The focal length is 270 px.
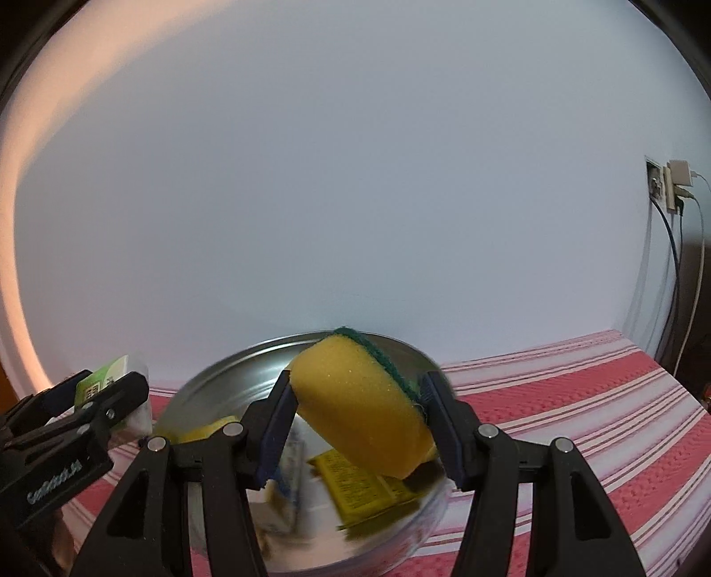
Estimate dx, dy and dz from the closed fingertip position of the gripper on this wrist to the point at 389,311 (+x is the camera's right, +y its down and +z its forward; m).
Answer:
(0.029, -0.033, 0.150)

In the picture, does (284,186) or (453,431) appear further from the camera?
(284,186)

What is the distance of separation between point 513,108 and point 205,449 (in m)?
0.32

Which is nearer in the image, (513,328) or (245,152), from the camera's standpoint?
(245,152)

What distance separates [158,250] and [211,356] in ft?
0.49

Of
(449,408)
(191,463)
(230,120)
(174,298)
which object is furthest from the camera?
(174,298)

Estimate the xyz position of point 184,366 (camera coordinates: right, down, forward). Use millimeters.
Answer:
(-248, 83, 324)

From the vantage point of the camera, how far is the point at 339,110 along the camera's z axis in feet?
0.65

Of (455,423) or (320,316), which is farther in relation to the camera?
(320,316)

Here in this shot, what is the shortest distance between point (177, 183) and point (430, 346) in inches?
13.20

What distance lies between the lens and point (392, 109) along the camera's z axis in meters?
0.19

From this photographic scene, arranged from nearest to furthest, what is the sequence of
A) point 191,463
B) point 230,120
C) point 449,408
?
1. point 191,463
2. point 449,408
3. point 230,120

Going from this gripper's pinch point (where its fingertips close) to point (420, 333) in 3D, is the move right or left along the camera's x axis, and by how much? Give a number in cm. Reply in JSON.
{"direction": "right", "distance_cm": 6.3}

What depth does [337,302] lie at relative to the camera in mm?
277

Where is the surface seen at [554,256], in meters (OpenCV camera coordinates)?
(0.214, -0.056, 0.243)

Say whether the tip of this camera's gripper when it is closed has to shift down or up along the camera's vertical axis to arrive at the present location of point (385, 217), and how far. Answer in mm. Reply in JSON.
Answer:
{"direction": "up", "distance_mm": 119}

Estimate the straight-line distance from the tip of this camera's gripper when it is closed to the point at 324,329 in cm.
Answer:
16.5

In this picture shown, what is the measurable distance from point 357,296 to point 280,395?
187 millimetres

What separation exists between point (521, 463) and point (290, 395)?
3.34 inches

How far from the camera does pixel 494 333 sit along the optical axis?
286mm

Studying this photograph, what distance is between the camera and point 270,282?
0.887 feet

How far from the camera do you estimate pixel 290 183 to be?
22.8cm

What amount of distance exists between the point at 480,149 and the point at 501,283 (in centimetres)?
13.9

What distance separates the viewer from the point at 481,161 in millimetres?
210

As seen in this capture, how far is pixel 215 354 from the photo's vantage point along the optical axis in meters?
0.31

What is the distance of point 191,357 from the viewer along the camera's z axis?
1.040 feet

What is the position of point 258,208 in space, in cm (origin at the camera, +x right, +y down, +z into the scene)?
(-9.8, -9.5, 23.9)
